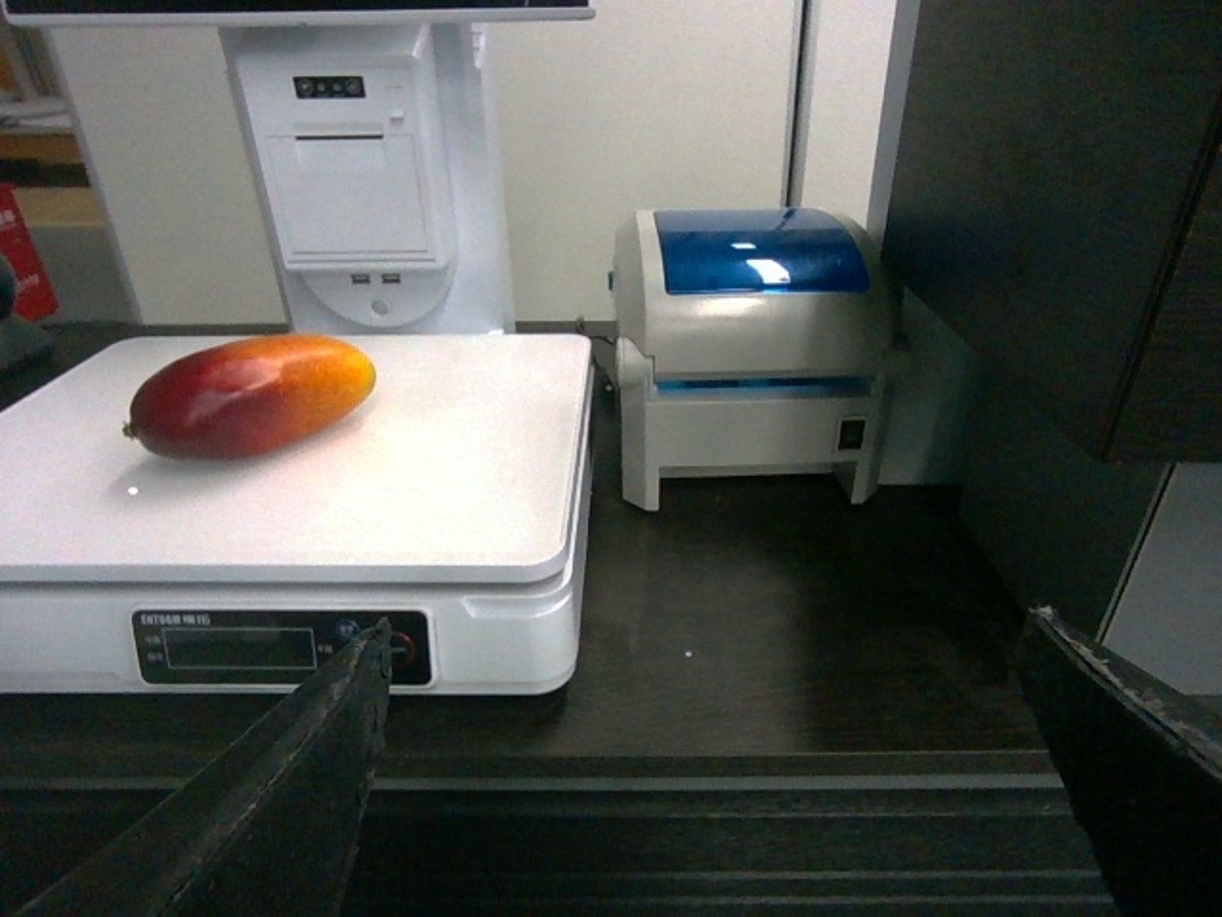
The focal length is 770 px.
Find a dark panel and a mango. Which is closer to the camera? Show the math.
Dark panel: pixel (1072, 213), depth ~ 26.9 cm
Mango: pixel (251, 396), depth ~ 38.0 cm
Depths: 26.9 < 38.0
Closer: dark panel
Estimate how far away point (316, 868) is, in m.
0.082
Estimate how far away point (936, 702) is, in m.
0.380
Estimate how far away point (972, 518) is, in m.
0.498
